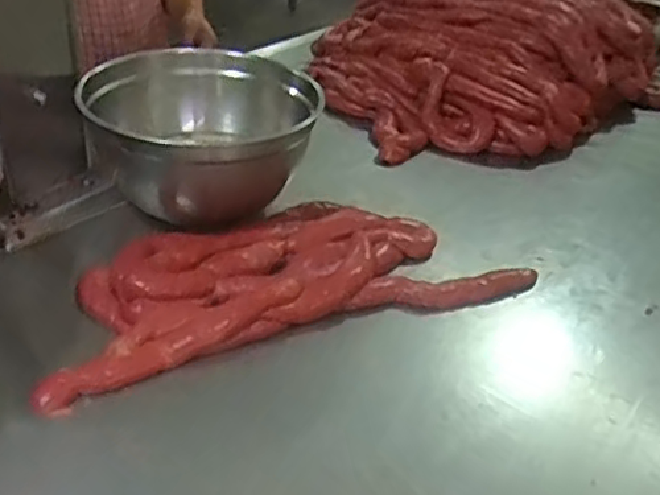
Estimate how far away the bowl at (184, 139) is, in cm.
98.3
